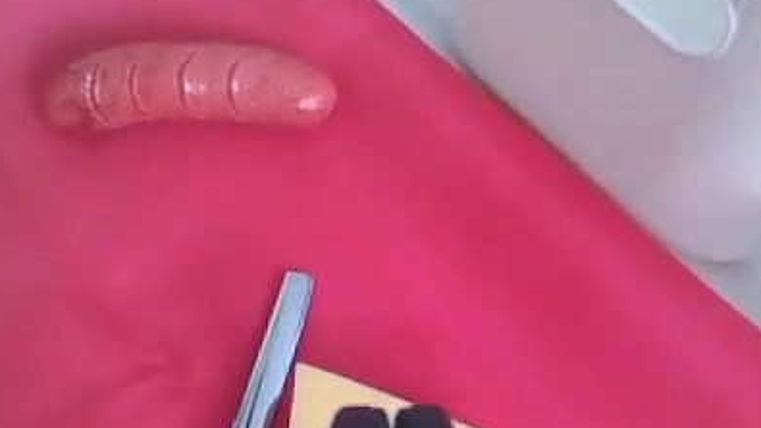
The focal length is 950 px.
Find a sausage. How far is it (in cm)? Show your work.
Pixel: (139, 83)
Endpoints: (48, 86), (332, 83)
Size in pixels = √((332 - 48)² + (86 - 83)²) = 284 px
Actual size ≈ 9.3 cm
Depth = focal length × actual size / size in pixels = 950 × 9.3 / 284 = 31.1 cm
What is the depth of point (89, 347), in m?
0.281
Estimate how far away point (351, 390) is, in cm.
24.9
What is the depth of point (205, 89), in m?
0.308
